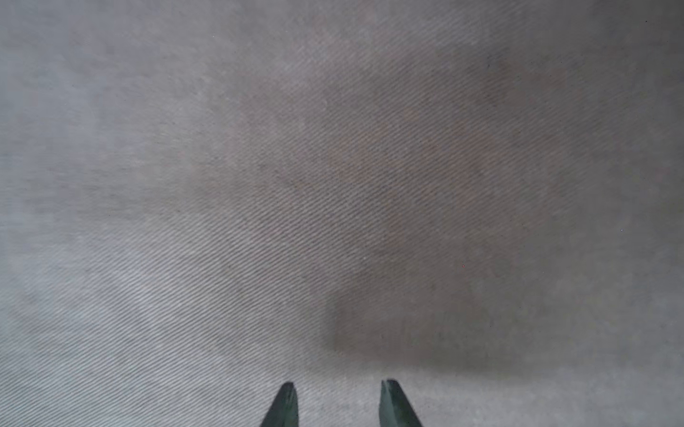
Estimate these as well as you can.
How far does point (x=114, y=148) lie from the point of view of this shot?
=> Around 10.8 cm.
How far does point (x=269, y=42) lie from the point of view of this shot?
=> Around 10.0 cm.
How far does point (x=106, y=121) lie from the point of view of this shot?
=> Around 10.7 cm.
